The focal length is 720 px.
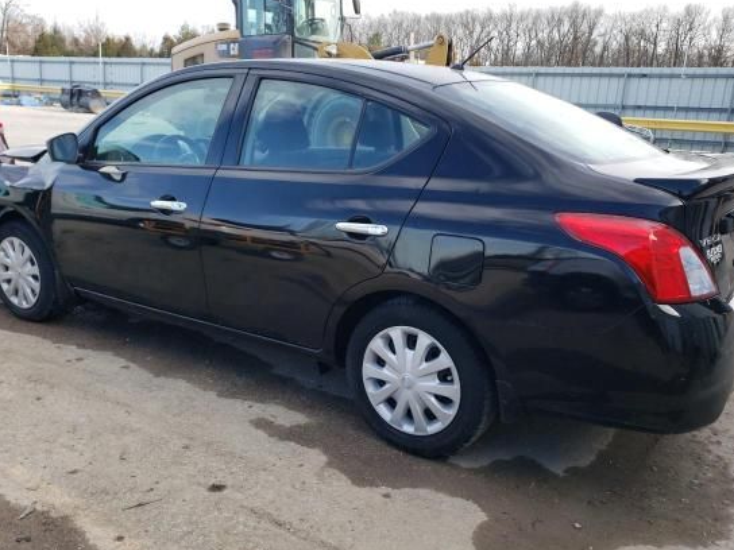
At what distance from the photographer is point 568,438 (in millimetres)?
3349

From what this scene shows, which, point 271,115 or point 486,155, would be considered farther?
point 271,115

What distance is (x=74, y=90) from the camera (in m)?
28.5

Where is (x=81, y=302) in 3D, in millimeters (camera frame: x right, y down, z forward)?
(-1806, 175, 4552)

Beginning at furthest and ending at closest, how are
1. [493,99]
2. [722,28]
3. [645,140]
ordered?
[722,28], [645,140], [493,99]

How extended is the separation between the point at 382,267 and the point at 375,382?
55 centimetres

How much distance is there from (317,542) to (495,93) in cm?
216

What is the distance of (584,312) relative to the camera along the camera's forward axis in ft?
8.45

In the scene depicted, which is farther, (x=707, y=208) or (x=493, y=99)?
(x=493, y=99)

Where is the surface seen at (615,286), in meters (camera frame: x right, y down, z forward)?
(0.87, 0.04, 2.52)

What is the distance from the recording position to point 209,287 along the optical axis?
3.64 meters

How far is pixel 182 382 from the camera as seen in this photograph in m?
3.87

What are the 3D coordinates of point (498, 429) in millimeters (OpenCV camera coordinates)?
(623, 731, 3420)

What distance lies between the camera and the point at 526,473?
120 inches

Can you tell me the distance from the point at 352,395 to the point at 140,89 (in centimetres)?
213

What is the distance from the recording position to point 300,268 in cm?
325

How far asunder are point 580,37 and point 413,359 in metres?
50.0

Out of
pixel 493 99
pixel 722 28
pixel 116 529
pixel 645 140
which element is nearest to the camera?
pixel 116 529

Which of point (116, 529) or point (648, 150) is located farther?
point (648, 150)

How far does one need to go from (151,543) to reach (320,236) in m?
1.38

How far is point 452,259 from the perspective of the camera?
2.82 m

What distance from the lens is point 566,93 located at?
2208 cm

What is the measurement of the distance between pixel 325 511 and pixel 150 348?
2018 mm
